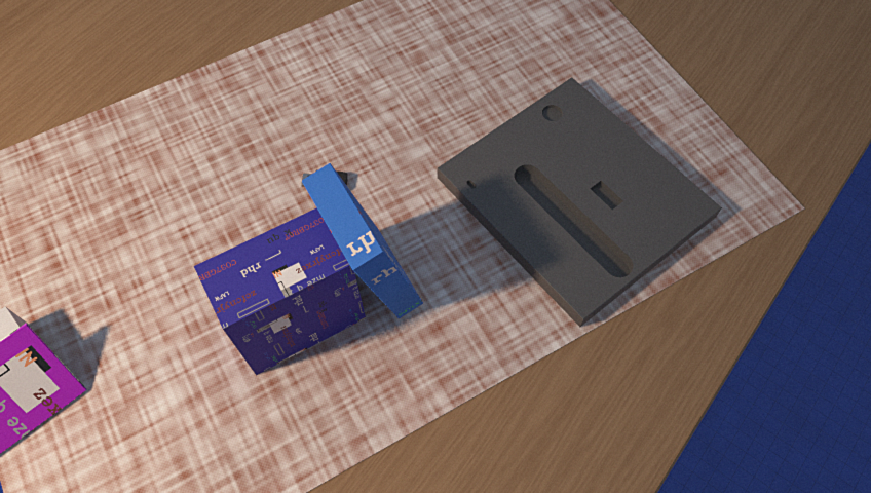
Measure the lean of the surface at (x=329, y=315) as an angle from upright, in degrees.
0
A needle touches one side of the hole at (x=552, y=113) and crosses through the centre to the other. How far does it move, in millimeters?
19
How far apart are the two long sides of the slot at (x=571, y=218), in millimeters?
24
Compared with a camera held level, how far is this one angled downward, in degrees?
62
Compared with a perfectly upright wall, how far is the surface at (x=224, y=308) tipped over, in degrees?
90
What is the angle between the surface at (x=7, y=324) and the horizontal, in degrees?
1
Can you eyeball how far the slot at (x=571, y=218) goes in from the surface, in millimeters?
14
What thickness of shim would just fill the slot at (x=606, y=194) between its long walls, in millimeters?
14
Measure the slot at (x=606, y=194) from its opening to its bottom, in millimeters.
7
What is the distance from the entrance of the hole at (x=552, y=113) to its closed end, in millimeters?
4
